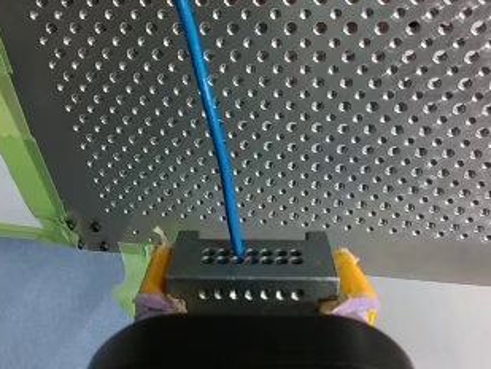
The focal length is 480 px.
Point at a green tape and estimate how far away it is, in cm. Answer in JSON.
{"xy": [135, 253], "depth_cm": 52.9}
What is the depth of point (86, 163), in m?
0.449
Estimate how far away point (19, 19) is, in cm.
36.1
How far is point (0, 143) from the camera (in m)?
0.452
